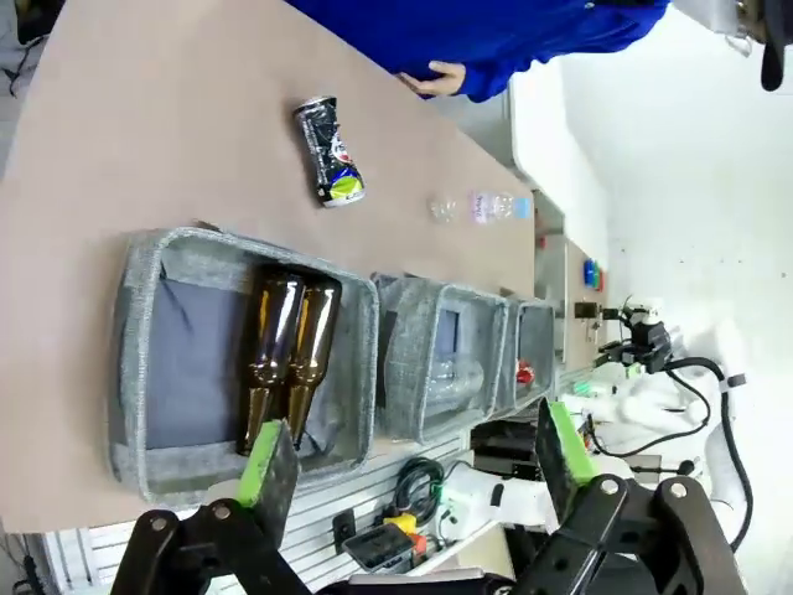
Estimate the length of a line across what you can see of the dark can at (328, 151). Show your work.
Actual size ~ 4.7 cm
Opposite edges: (307, 159), (345, 146)
Size in pixels = sqrt((345 - 307)**2 + (159 - 146)**2) = 40 px
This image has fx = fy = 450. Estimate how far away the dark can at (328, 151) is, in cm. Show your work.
Distance = focal length * actual size / size in pixels = 450 * 4.7 / 40 = 52.9 cm
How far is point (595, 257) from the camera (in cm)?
251.7
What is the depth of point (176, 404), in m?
0.385
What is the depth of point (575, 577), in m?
0.068
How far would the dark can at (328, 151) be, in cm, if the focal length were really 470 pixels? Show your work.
Distance = focal length * actual size / size in pixels = 470 * 4.7 / 40 = 55.2 cm
